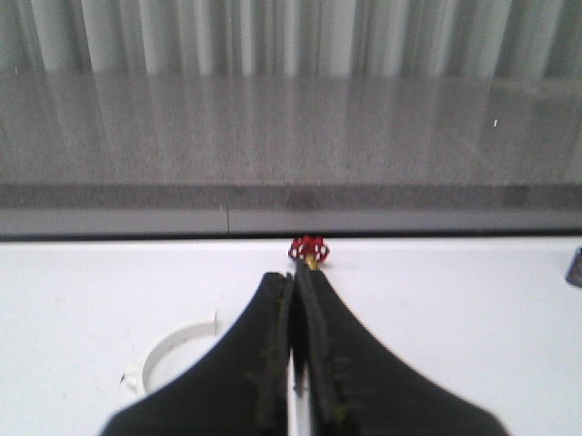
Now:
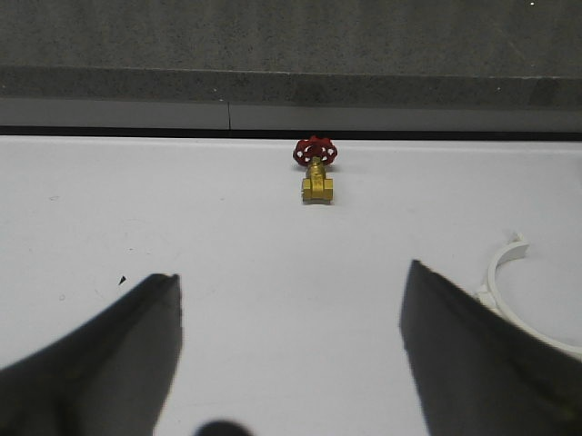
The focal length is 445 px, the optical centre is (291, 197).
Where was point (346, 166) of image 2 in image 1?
[338, 263]
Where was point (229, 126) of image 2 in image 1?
[228, 230]
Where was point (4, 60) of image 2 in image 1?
[24, 178]
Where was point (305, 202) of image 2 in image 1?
hidden
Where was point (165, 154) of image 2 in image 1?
[166, 260]
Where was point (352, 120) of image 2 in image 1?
[342, 224]
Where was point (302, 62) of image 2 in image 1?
[294, 174]
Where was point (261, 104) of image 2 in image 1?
[257, 212]
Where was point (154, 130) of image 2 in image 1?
[156, 238]
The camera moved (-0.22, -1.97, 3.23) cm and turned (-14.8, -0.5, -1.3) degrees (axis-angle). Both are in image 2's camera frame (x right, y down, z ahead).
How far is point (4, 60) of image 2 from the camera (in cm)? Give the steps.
In image 1: (24, 178)
Lens distortion: small
With the camera's turn undone = (24, 178) rotated by (14.8, 0.5, 1.3) degrees = (19, 53)
Disparity in x = 19 − 4 = 15 px
Pixels from centre = 19 − 291 = -272 px
Depth = (focal length × move right − pixels from centre × move ahead) / disparity = (445 × (-0.22) − (-272) × 3.23) / 15 = (-97.9 − (-878.56)) / 15 = 780.66 / 15 = 52.0 cm
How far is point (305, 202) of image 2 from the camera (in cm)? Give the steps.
In image 1: hidden, so can't triangulate
Estimated depth ≈ 50.0 cm
